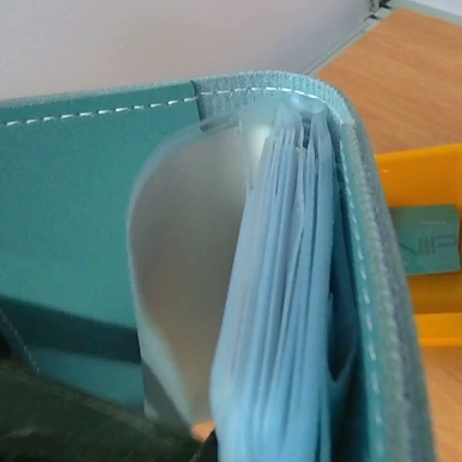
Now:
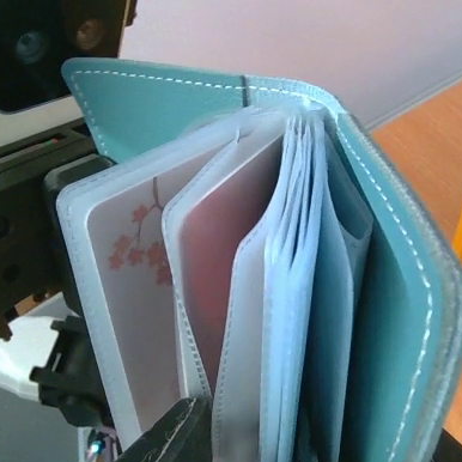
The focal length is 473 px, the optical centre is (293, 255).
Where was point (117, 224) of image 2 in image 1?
moved
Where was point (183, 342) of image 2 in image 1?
moved
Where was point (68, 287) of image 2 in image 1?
moved
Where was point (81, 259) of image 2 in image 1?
moved
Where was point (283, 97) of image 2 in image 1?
moved
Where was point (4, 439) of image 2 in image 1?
out of view
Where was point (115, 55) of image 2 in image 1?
moved
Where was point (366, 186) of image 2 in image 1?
moved
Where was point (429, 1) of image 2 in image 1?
[267, 0]
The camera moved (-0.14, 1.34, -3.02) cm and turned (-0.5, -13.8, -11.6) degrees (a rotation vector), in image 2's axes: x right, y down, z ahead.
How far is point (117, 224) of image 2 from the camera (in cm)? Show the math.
Match in image 1: it moved, so can't triangulate
Depth ≈ 8.2 cm
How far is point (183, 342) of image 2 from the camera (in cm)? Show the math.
Match in image 1: it moved, so can't triangulate
Depth ≈ 9.0 cm
